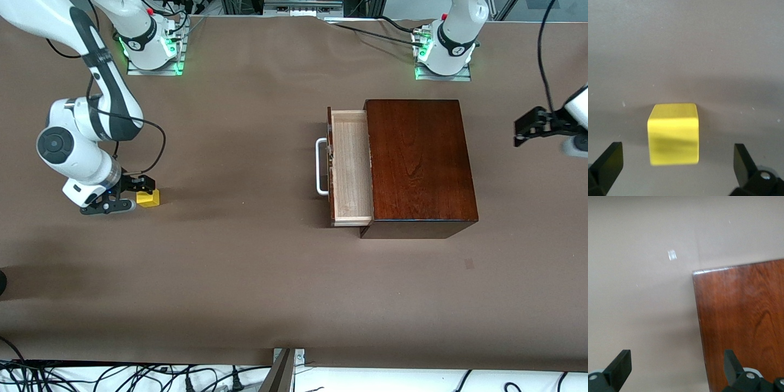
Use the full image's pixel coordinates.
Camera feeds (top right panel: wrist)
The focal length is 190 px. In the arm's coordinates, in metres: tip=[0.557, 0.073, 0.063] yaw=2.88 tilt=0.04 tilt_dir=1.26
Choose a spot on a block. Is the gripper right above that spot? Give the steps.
Block: at (672, 133)
Spot straight below the gripper: (681, 137)
Gap right in the image ≈ -0.007 m
Gap up in the image ≈ 0.004 m
Image right, in the arm's axes = (cos(yaw), sin(yaw)) = (cos(2.88), sin(2.88)) = (-0.966, 0.259)
Image up, in the arm's axes = (-sin(yaw), cos(yaw)) = (-0.259, -0.966)
Move = gap right * image right + gap up * image up = -0.007 * (-0.966, 0.259) + 0.004 * (-0.259, -0.966) = (0.006, -0.006) m
Target = tip + move = (0.557, 0.073) + (0.006, -0.006) = (0.563, 0.067) m
Distance to move = sqrt(0.006^2 + (-0.006)^2) = 0.008 m
Lined up (within 0.02 m)? 0.008 < 0.02, so yes
